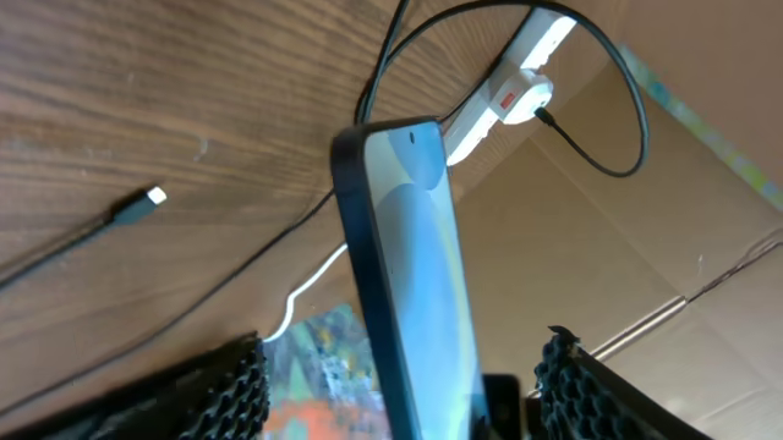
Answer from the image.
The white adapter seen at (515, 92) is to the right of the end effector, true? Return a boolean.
True
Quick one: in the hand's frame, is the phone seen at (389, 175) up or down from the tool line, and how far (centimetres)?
Up 4.1 centimetres.
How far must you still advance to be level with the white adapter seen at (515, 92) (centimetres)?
33.3 centimetres.
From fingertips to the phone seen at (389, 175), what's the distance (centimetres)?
4.4 centimetres.
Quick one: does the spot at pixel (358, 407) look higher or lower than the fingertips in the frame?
Lower.
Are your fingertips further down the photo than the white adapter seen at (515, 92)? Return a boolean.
True.
